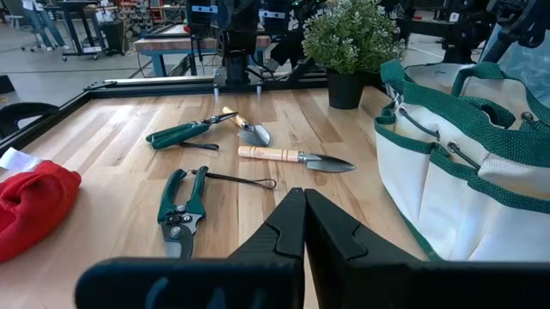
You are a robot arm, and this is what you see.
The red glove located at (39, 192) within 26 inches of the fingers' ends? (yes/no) yes
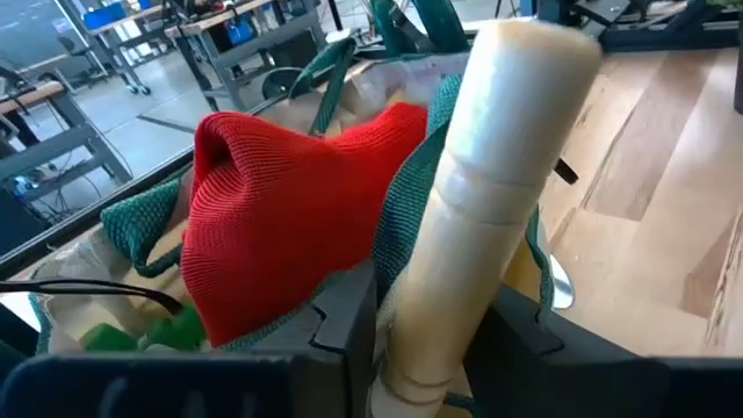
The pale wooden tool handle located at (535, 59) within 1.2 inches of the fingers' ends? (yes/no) no
